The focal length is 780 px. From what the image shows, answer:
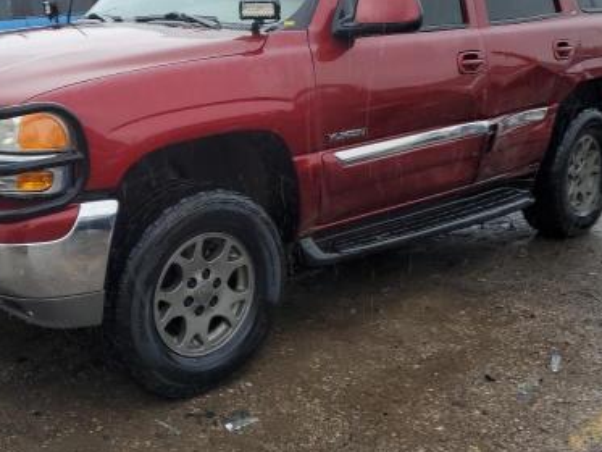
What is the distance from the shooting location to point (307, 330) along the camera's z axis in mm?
3881

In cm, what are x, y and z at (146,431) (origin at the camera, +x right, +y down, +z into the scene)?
(-59, 78, 297)

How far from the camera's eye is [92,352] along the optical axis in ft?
11.7

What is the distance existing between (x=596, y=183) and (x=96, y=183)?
3.86m

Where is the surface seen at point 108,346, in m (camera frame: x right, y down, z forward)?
(-0.73, 0.46, 2.96)

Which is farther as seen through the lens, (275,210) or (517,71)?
(517,71)

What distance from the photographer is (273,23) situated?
3246 millimetres

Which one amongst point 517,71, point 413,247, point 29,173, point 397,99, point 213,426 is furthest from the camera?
point 413,247

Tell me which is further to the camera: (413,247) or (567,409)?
(413,247)

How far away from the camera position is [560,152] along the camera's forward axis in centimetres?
484

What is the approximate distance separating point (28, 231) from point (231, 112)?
2.93ft

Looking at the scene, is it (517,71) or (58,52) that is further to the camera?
(517,71)

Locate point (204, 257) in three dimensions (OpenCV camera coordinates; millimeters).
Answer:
(-391, 126, 3138)

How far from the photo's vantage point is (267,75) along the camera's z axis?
10.2 ft

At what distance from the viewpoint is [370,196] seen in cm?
370

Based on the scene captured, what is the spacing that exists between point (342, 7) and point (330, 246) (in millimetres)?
1076

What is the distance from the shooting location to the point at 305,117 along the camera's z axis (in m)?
3.24

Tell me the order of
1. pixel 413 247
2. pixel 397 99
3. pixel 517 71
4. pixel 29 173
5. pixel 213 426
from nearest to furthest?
pixel 29 173 → pixel 213 426 → pixel 397 99 → pixel 517 71 → pixel 413 247

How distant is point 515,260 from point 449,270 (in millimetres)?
471

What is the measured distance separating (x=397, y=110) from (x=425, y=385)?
123cm

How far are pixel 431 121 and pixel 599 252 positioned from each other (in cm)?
191

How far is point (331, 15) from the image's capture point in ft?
11.0

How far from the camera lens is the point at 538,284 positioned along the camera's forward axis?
4532mm
